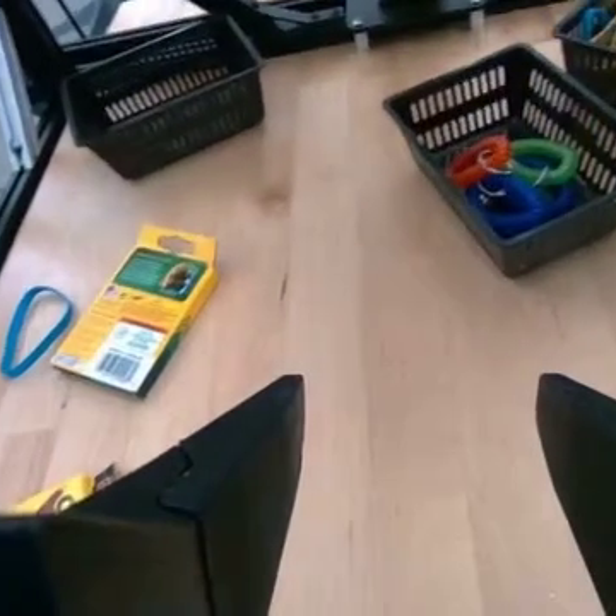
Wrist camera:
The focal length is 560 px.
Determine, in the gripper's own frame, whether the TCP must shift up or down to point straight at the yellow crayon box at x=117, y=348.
down

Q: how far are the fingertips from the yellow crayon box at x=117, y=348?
approximately 29.2 centimetres

